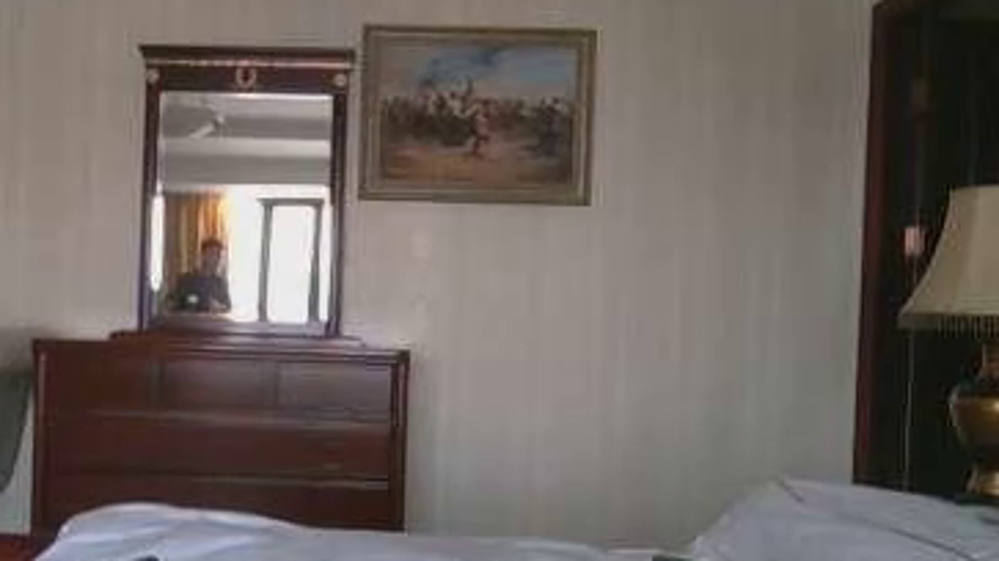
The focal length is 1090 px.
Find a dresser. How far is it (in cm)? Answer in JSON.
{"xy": [279, 427], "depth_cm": 321.8}
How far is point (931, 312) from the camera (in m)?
2.37
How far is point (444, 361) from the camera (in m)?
3.65
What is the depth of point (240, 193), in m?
3.63
